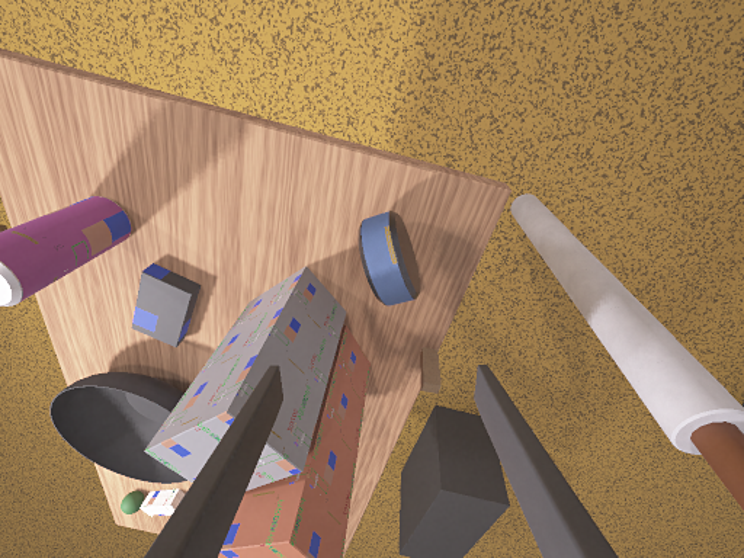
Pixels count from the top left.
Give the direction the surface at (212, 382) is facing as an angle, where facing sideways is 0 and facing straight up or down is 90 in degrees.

0

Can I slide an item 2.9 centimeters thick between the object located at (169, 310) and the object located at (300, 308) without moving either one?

Yep

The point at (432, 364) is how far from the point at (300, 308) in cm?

17.3

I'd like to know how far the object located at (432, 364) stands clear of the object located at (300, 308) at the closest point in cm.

10.5

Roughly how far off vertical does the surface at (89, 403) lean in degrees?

48

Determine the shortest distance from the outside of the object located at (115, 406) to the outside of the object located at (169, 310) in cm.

6.2

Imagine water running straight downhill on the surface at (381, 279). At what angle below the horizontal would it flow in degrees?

5

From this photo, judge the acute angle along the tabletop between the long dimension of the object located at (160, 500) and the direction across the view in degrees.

19

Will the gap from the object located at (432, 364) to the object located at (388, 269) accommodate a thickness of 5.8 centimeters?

Yep

